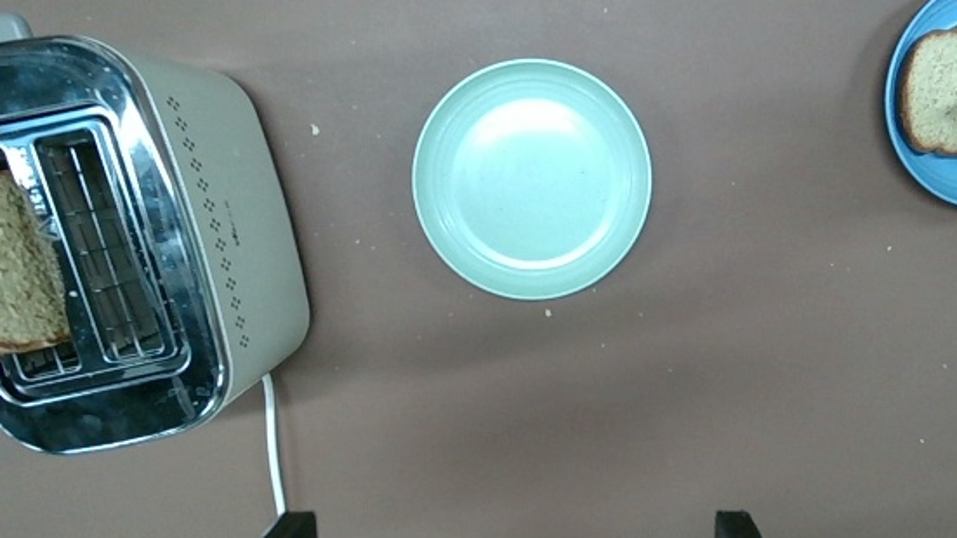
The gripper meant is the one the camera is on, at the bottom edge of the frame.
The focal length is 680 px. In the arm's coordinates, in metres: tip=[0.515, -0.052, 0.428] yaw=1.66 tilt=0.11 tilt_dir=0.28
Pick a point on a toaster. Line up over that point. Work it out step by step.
Toaster: at (136, 155)
Spot straight below the gripper: (538, 246)
Offset right in the image ≈ -0.232 m
Offset up in the image ≈ 0.087 m
Image right, in the arm's axes = (cos(yaw), sin(yaw)) = (cos(1.66), sin(1.66)) = (-0.089, 0.996)
Image up, in the arm's axes = (-sin(yaw), cos(yaw)) = (-0.996, -0.089)
Move = offset right × image right + offset up × image up = -0.232 × (-0.089, 0.996) + 0.087 × (-0.996, -0.089) = (-0.066, -0.239) m
New position = tip + move = (0.515, -0.052) + (-0.066, -0.239) = (0.449, -0.291) m
Length of the move = √((-0.066)² + (-0.239)²) = 0.248 m
Lined up before the move (within 0.02 m)? 0.248 ≥ 0.02, so no
